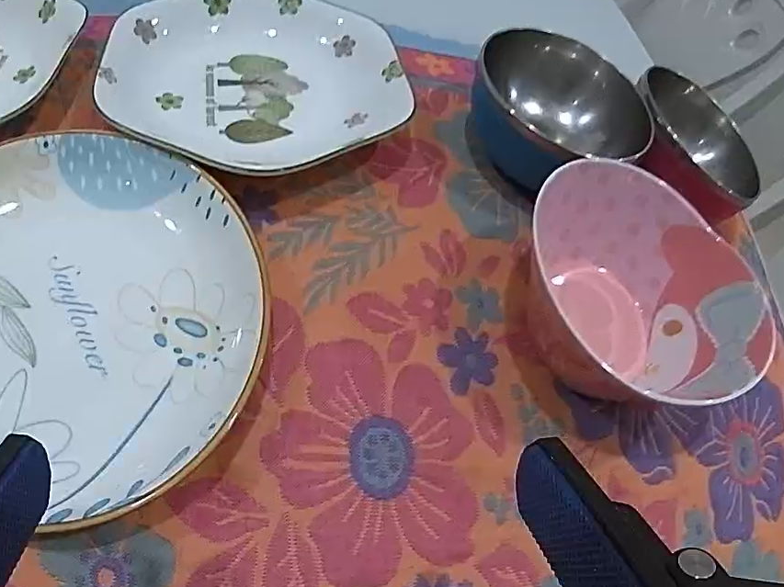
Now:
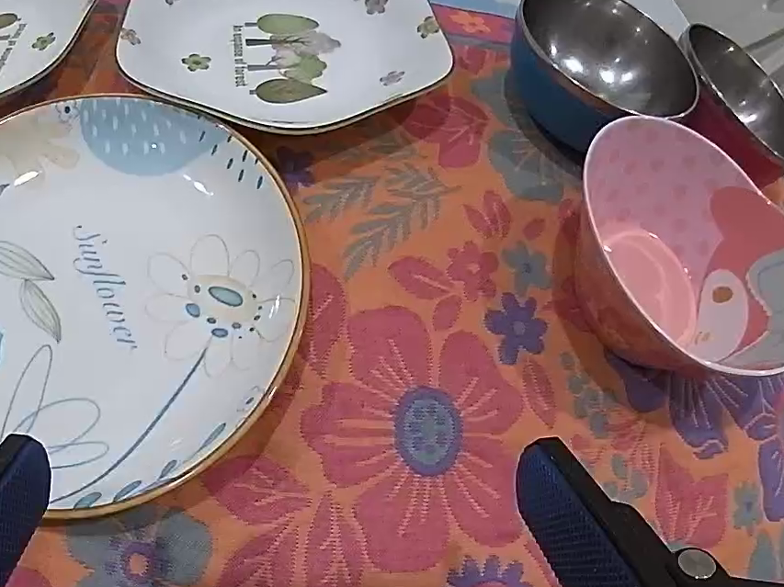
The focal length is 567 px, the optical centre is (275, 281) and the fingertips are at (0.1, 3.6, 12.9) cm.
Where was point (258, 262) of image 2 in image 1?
[222, 296]
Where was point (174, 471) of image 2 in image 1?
[140, 491]
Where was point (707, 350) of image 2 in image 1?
[654, 381]
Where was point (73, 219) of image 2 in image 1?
[50, 250]
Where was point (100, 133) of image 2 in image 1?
[76, 168]
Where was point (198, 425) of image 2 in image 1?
[163, 448]
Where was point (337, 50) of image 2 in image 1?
[305, 92]
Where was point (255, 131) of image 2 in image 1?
[222, 172]
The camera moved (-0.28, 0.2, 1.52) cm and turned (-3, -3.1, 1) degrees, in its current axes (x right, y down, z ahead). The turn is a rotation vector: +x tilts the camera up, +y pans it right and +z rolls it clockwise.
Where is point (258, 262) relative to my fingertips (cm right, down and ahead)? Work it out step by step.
Same point in image 1: (222, 296)
Lens distortion: small
Without the rotation = (222, 296) rotated by (3, 3.1, -1) degrees = (253, 267)
Disparity in x = 253 − 258 = -5 px, too small to triangulate
Estimated depth ≈ 24.3 cm
Right of the camera = (x − centre x) × depth / focal length = (258 − 275) × 24.3 / 567 = -0.7 cm
Down from the camera = (y − centre y) × depth / focal length = (262 − 281) × 24.3 / 567 = -0.8 cm
From the fingertips = (right, down, depth) − fingertips = (-0.7, -0.8, 24.3) − (0.1, 3.6, 12.9) = (-0.8, -4.4, 11.4) cm
Would the fingertips close on that exact spot? no
